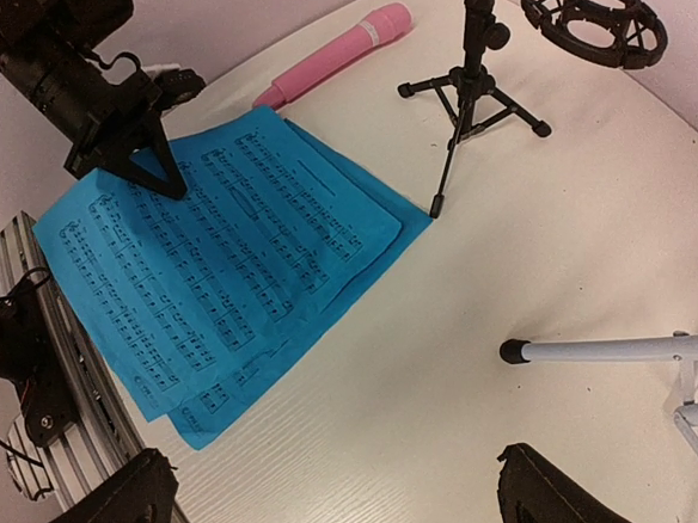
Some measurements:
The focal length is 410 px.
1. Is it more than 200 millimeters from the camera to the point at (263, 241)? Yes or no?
Yes
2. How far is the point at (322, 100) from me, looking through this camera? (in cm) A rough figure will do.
About 45 centimeters
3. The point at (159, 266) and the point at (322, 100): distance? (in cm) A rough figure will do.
About 27 centimeters
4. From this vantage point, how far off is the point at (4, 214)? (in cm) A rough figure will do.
About 40 centimeters
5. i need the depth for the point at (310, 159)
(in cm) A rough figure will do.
About 41 centimeters
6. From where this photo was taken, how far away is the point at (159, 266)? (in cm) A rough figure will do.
About 29 centimeters
